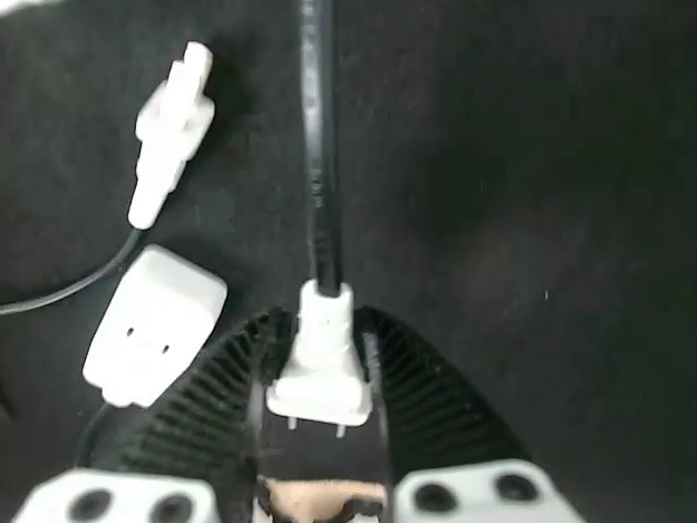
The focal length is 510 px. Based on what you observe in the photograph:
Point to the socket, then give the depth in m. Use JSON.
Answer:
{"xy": [157, 326], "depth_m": 0.152}

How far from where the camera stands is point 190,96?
12.2 cm

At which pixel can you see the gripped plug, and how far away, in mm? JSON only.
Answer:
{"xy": [320, 370], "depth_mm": 115}

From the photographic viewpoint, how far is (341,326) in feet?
0.369

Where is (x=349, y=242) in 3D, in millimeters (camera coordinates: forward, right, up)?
(156, 0, 6)

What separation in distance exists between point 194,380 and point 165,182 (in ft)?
0.196

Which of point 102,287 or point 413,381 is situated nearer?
point 413,381

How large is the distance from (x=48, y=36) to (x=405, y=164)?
98mm

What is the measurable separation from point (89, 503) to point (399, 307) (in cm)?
11.0

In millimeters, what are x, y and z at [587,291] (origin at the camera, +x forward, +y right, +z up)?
(163, 76, -10)

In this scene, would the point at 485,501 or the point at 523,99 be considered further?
the point at 523,99

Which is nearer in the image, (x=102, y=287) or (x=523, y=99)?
(x=523, y=99)

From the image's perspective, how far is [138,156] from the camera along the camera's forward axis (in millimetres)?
143

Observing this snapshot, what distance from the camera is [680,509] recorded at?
0.720ft

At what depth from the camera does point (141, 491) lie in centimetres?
7.6

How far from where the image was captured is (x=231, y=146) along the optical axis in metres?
0.141

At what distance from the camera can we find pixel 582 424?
19.4 centimetres

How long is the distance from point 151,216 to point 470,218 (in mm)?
92

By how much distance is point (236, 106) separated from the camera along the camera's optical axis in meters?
0.135
